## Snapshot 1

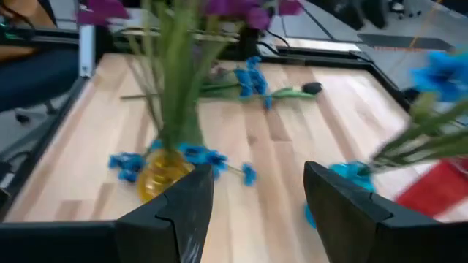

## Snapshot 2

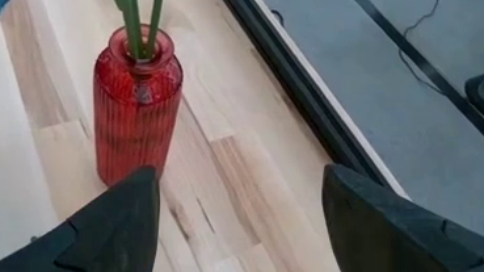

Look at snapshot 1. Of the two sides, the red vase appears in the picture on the right.
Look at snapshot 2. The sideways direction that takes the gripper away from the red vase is right.
